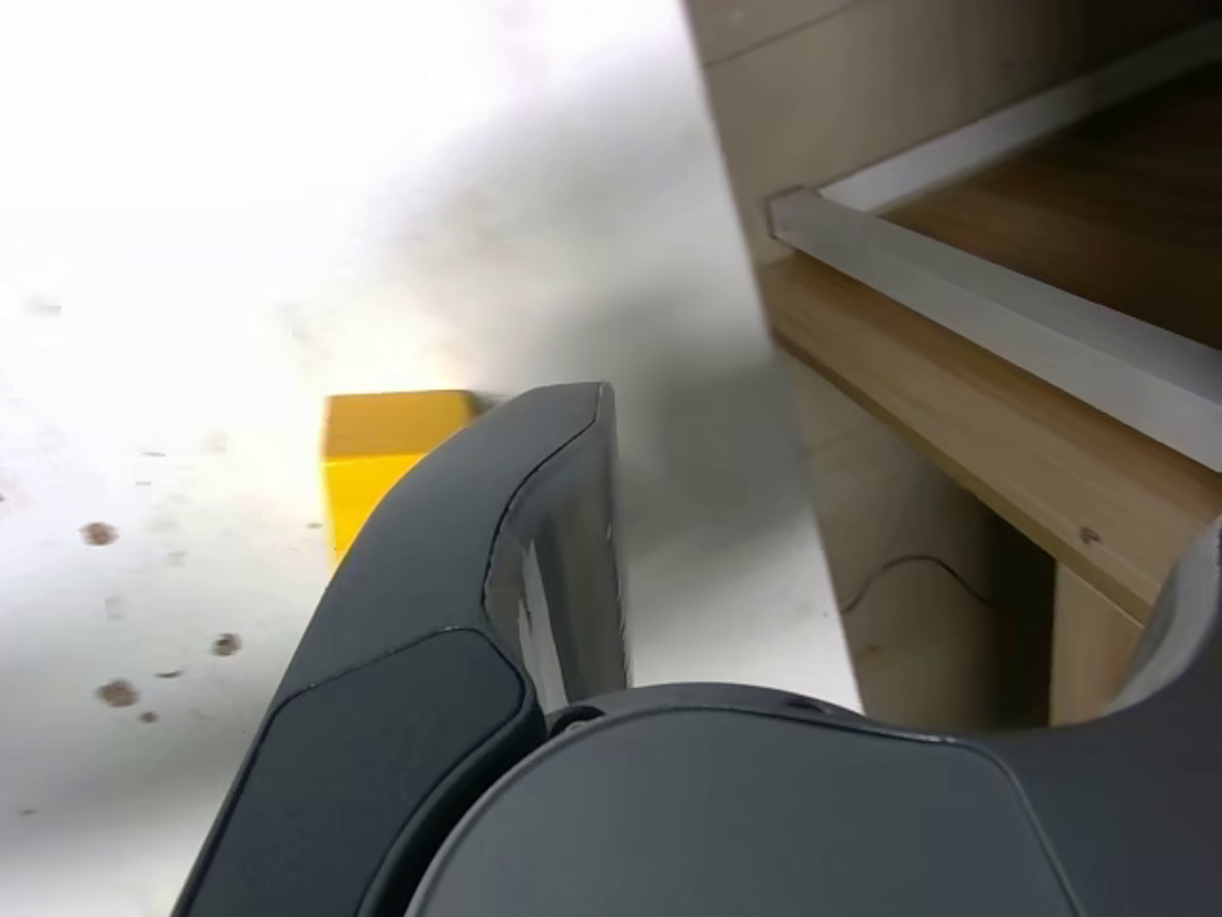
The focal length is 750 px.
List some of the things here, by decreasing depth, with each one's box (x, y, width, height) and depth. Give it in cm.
- wooden shelf: [760, 256, 462, 365], 49.9 cm
- yellow block: [323, 392, 154, 170], 19.8 cm

